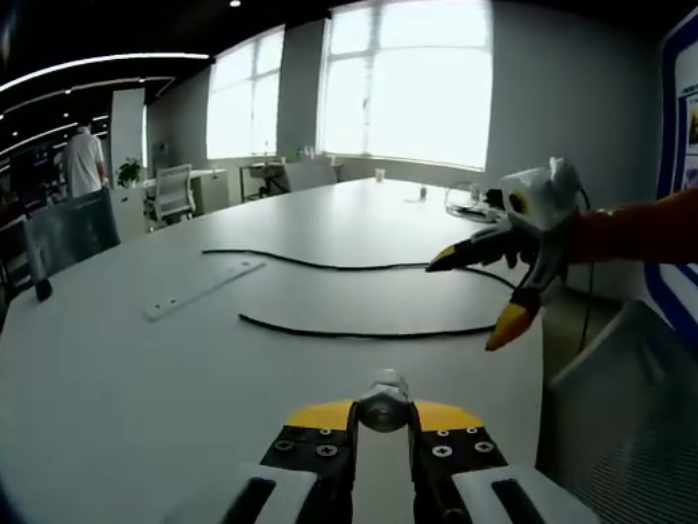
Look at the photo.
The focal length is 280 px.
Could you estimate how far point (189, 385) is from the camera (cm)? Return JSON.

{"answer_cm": 28.8}

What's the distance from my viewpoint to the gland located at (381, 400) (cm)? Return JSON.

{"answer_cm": 10.8}

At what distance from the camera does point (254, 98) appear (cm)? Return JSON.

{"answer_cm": 365.3}

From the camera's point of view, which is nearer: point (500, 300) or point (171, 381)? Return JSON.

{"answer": "point (171, 381)"}

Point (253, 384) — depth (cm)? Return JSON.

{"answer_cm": 30.4}

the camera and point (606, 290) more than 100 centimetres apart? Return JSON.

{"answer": true}

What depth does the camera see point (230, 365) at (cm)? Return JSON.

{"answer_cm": 32.9}

